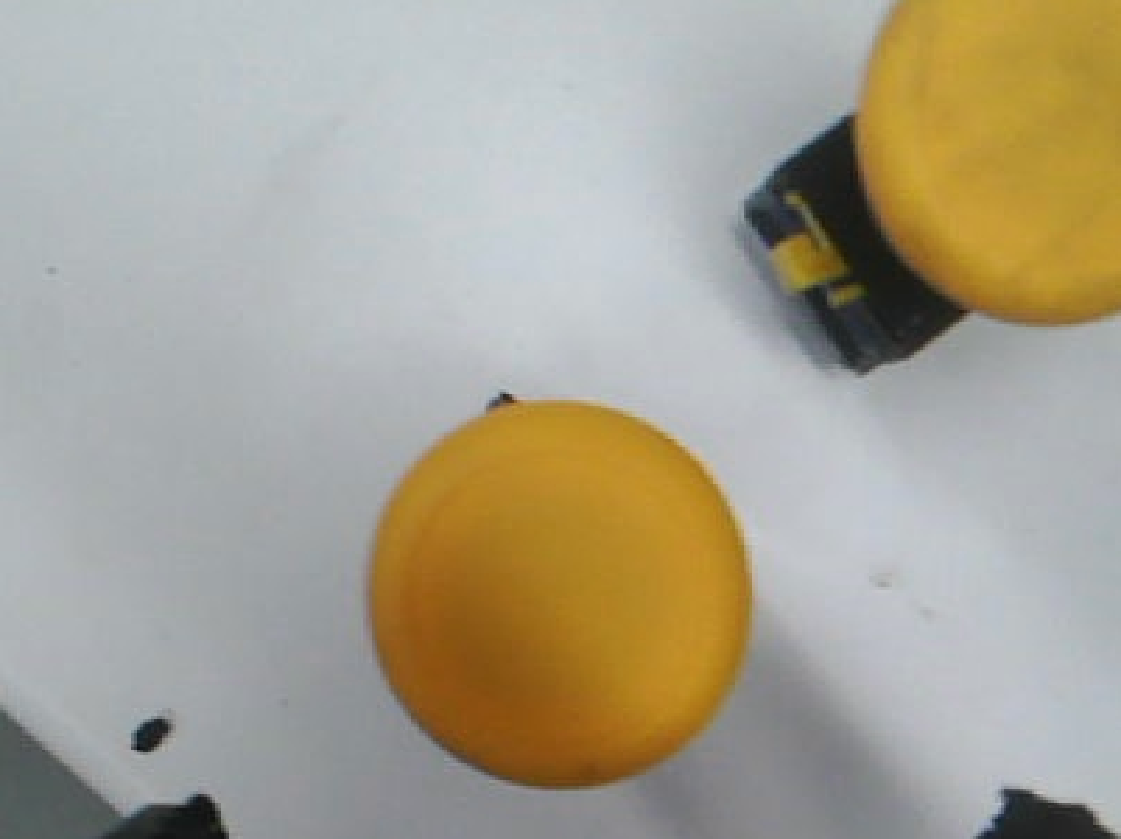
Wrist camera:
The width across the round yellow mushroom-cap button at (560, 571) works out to 3.7cm.
